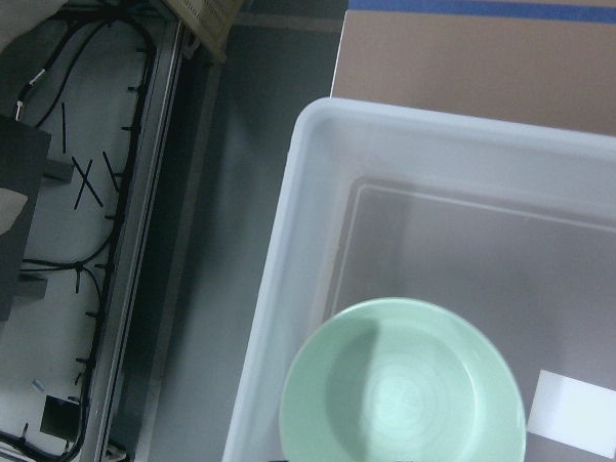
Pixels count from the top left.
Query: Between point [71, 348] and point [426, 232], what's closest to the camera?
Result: Point [426, 232].
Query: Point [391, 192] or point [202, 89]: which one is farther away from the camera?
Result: Point [202, 89].
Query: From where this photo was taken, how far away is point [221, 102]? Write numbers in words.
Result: One hundred twenty-five centimetres.
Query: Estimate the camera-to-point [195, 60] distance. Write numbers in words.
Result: One hundred twenty-seven centimetres.
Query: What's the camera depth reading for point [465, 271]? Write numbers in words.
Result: Twenty-eight centimetres.
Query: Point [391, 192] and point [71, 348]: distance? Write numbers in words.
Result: One hundred ten centimetres.
